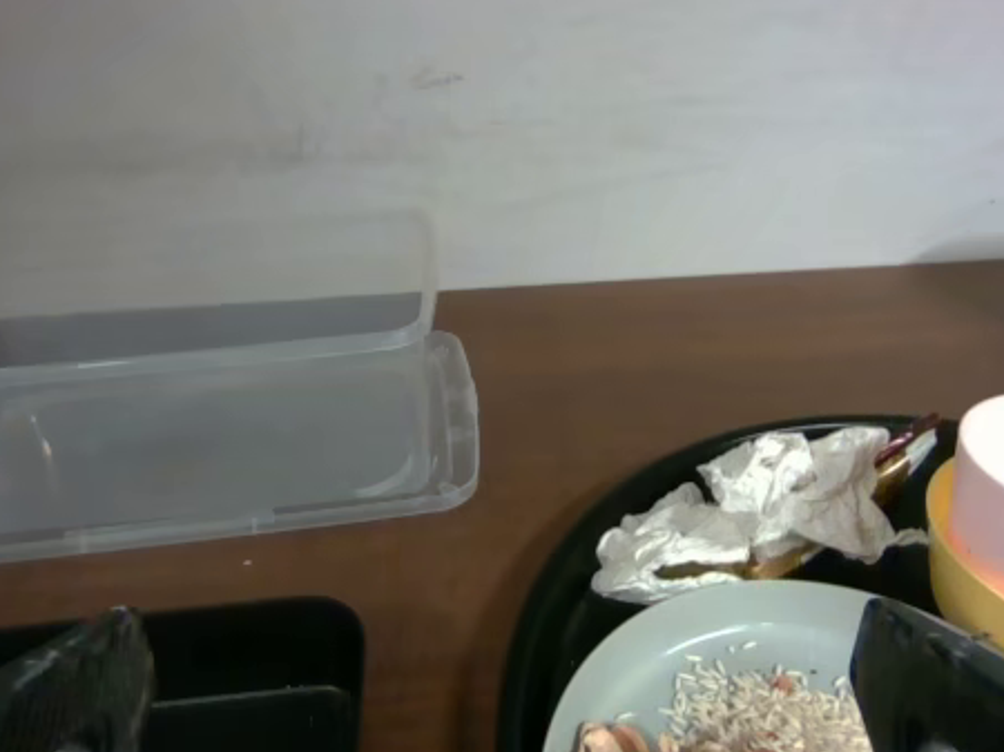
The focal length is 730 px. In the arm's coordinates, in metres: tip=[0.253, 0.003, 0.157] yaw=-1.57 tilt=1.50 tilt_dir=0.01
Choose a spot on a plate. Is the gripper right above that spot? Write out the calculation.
Plate: at (688, 650)
Going straight down, the gripper lands: below the image
Error right in the image ~ 0.059 m
Error up in the image ~ 0.122 m
Image right, in the arm's axes = (cos(yaw), sin(yaw)) = (cos(-1.57), sin(-1.57)) = (0.001, -1.000)
Image up, in the arm's axes = (-sin(yaw), cos(yaw)) = (1.000, 0.001)
Move = error right * image right + error up * image up = 0.059 * (0.001, -1.000) + 0.122 * (1.000, 0.001) = (0.122, -0.059) m
Goal = tip + move = (0.253, 0.003) + (0.122, -0.059) = (0.375, -0.056) m
Length of the move = sqrt(0.122**2 + (-0.059)**2) = 0.136 m
Lined up (within 0.02 m)? 0.136 >= 0.02, so no
